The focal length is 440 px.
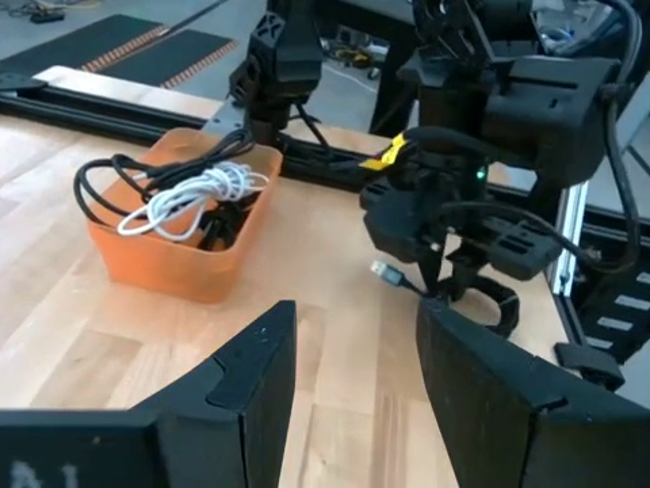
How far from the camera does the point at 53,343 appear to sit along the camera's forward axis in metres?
0.33

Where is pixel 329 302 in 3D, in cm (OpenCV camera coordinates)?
(0.4, 5.5, 41.2)

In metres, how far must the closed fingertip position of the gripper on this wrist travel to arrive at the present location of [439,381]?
0.03

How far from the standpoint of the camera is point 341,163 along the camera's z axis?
0.56 metres

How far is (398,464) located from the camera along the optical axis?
0.31 metres

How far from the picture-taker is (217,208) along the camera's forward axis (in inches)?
16.71

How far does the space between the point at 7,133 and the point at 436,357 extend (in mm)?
625

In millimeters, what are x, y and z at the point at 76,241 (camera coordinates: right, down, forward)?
(-239, -2, 414)

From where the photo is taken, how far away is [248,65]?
49.5 cm

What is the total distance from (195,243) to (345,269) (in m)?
0.15

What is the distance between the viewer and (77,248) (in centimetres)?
40.8

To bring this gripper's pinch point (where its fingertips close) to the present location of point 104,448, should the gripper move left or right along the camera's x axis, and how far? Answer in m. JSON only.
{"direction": "left", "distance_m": 0.026}

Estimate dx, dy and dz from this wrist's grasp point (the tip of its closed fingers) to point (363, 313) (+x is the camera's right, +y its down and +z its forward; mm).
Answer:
(28, 45, 299)

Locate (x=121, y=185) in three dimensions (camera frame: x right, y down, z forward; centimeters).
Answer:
(-18.2, -5.2, 38.5)

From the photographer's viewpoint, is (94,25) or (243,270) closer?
(243,270)

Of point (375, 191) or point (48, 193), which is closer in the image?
point (375, 191)

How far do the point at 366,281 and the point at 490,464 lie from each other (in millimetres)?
373

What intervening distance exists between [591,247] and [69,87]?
2.493ft

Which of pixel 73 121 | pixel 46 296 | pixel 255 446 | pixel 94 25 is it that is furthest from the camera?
pixel 94 25

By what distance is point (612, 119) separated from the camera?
0.26 meters

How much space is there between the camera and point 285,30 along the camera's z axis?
1.500 ft

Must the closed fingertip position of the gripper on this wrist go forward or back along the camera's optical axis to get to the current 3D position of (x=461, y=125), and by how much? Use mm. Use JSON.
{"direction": "forward", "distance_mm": 200}

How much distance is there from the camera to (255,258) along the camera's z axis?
0.44 meters

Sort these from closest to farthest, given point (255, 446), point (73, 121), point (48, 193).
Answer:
point (255, 446) < point (48, 193) < point (73, 121)

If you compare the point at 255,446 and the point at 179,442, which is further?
the point at 255,446

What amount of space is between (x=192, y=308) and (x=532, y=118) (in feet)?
0.97

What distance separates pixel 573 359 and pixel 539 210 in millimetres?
208
